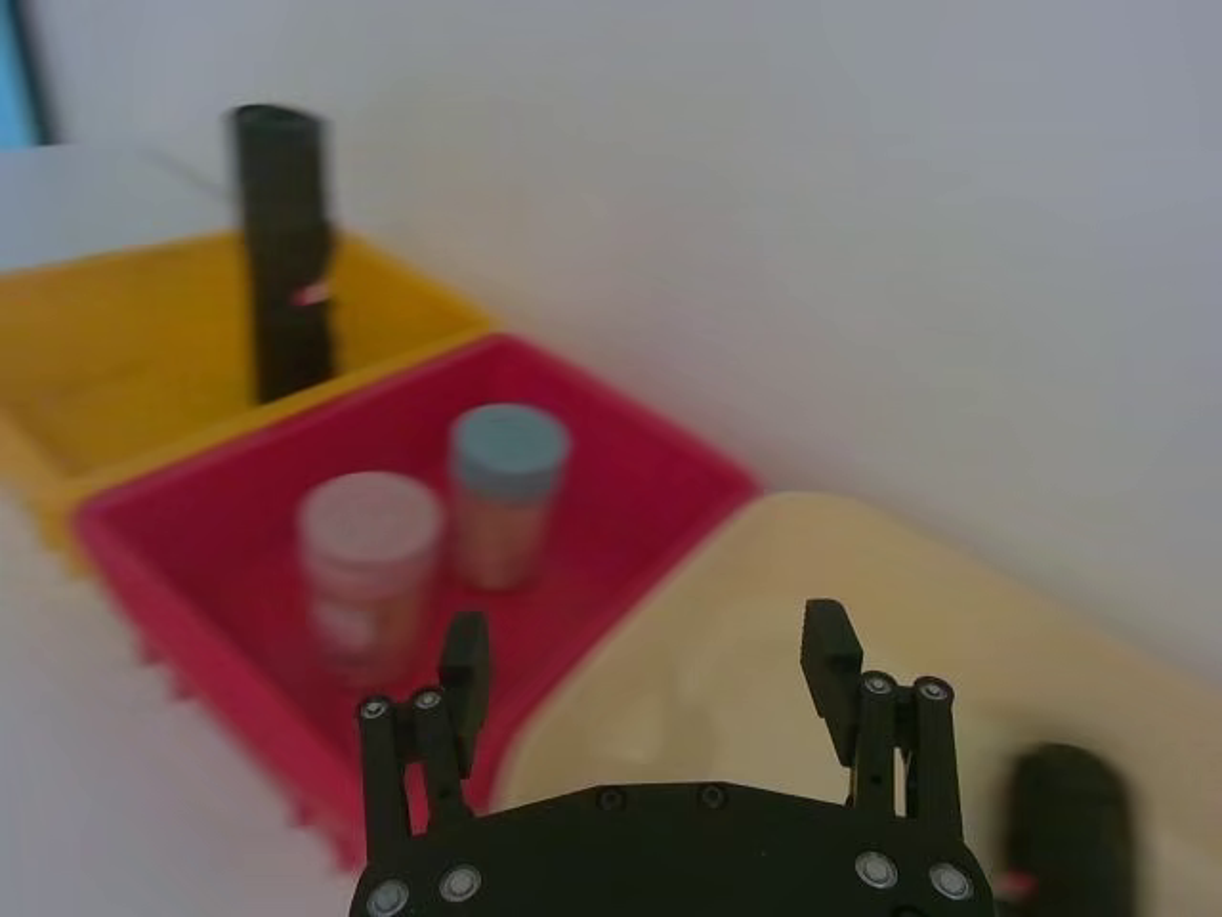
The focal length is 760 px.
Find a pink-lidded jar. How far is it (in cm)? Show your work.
Position in the image: (367, 524)
Opposite edges: (306, 578), (430, 578)
Size in pixels = 430 − 306 = 124 px
Real size ≈ 4.5 cm
Distance from the camera = focal length × real size ÷ size in pixels = 760 × 4.5 ÷ 124 = 27.6 cm
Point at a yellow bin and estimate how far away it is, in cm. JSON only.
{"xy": [125, 344], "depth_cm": 44.0}
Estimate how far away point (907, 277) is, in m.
0.364
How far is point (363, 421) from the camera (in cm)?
36.9
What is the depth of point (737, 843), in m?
0.104
